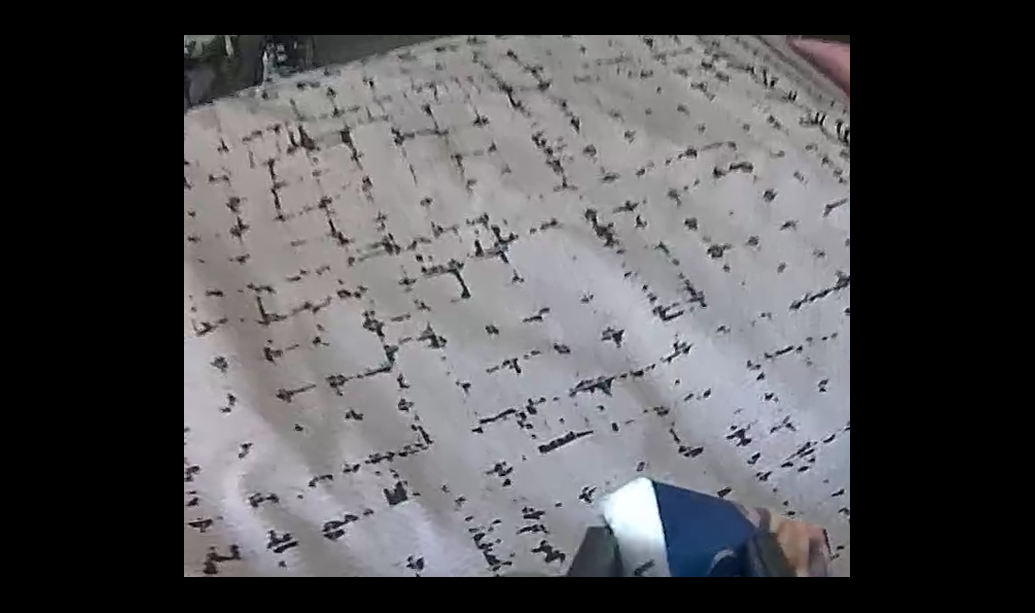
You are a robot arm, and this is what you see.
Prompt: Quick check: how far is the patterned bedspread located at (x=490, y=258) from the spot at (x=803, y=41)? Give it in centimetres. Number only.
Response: 34.3

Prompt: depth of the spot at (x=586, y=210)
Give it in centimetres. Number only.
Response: 35.2

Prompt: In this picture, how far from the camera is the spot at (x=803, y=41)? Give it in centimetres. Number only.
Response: 52.7

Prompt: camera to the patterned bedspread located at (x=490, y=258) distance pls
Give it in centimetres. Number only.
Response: 33.5

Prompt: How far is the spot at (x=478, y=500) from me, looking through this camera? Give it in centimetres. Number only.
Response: 25.7

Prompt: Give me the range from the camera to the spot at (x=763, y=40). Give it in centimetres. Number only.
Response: 50.3

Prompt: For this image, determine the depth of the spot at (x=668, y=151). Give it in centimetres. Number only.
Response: 37.8

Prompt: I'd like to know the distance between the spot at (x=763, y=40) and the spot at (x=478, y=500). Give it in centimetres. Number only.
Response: 39.9

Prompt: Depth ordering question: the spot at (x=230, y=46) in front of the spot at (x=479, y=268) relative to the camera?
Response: No

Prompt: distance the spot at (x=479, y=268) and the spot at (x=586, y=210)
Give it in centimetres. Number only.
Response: 5.9

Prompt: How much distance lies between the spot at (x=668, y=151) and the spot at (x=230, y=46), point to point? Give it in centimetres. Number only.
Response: 104.8

